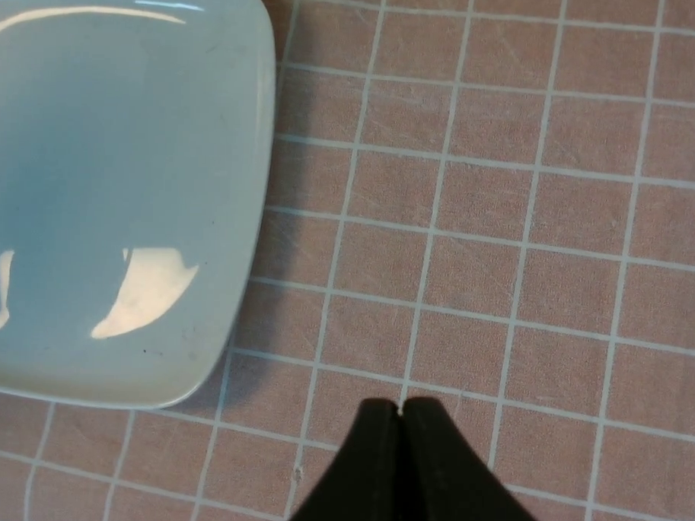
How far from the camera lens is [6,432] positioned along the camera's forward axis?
385mm

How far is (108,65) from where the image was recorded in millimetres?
402

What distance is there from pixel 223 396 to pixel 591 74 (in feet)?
0.823

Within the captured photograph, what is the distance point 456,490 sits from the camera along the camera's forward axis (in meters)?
0.084

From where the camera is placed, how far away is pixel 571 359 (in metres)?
0.328

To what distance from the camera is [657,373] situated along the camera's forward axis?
318 mm

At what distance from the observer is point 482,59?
361 millimetres

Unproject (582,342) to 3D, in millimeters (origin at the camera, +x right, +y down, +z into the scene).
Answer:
(113, 40, 328)

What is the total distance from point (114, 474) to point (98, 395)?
0.141 feet

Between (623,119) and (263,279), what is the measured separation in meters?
0.201

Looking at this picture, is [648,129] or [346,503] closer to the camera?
[346,503]

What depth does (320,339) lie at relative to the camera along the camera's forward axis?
1.168 ft

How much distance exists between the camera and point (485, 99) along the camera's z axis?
1.173 ft

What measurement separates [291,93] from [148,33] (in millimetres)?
91

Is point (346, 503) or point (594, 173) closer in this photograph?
point (346, 503)

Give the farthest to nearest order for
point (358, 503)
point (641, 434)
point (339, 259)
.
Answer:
point (339, 259) → point (641, 434) → point (358, 503)

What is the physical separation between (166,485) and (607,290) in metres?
0.244

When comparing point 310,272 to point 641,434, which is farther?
point 310,272

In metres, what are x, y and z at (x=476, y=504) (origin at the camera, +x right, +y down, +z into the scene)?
(0.015, 0.029, 0.080)

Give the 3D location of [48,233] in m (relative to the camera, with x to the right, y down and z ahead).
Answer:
(-0.167, -0.015, 0.395)

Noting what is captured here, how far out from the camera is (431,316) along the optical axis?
0.346 m

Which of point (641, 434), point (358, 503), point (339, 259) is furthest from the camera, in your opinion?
point (339, 259)

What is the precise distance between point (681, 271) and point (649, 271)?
1.4cm
